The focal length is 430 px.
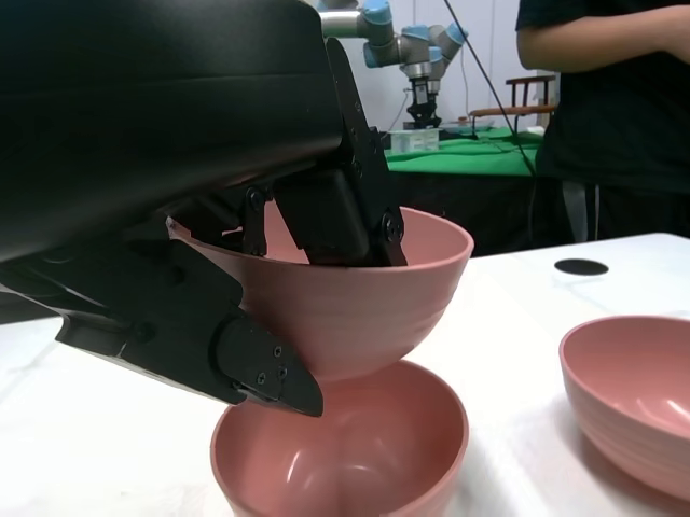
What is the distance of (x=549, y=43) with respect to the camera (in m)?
0.735

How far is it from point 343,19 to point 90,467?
3.941ft

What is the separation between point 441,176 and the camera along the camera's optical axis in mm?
868

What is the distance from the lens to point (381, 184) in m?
0.130

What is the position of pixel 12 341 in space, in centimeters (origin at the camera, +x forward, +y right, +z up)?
(44.9, -35.9, -8.9)

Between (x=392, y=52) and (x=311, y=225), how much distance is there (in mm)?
1237

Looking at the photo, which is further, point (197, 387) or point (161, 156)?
point (197, 387)

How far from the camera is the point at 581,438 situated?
256 millimetres

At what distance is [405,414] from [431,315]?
4.74 inches

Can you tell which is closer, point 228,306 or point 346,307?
point 228,306

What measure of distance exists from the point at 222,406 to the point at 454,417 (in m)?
0.183

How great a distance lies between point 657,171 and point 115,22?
0.861 meters

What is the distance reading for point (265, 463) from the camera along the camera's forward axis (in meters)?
0.221

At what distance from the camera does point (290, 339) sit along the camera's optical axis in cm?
13.6

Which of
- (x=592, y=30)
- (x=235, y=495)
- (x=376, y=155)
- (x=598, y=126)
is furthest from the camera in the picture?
(x=598, y=126)

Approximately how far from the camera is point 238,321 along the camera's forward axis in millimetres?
106

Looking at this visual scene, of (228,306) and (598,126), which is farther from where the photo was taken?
(598,126)

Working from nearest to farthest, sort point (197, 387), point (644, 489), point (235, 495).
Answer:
point (197, 387) → point (235, 495) → point (644, 489)

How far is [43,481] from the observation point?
25.7 centimetres

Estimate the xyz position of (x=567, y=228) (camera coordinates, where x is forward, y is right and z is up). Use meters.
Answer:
(0.844, 0.430, 0.059)

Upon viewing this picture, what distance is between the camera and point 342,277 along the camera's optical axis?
124 mm

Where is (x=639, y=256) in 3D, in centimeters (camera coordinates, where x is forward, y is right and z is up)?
(54.2, 37.0, 0.2)

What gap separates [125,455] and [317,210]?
0.806 feet
